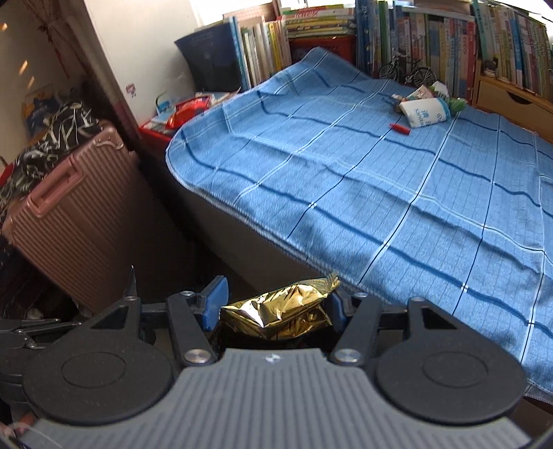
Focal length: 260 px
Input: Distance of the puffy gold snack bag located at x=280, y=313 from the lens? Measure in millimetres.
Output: ~118mm
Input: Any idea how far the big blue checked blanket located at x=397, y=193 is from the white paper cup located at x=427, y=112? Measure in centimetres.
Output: ~25cm
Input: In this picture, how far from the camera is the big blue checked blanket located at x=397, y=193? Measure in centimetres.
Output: ~32cm
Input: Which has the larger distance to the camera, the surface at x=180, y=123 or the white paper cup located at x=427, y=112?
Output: the surface at x=180, y=123
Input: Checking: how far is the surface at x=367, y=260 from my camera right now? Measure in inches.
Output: ~11in
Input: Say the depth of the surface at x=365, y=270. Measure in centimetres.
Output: ~27cm
